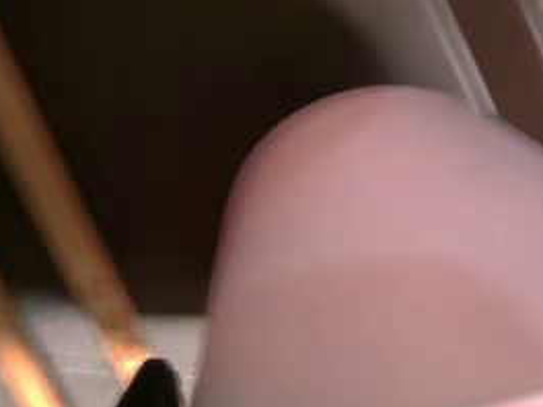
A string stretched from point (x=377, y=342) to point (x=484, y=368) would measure 11 mm.
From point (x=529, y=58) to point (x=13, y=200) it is 118 mm.
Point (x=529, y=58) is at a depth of 158 mm.
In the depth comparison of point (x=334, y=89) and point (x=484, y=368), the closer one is point (x=484, y=368).
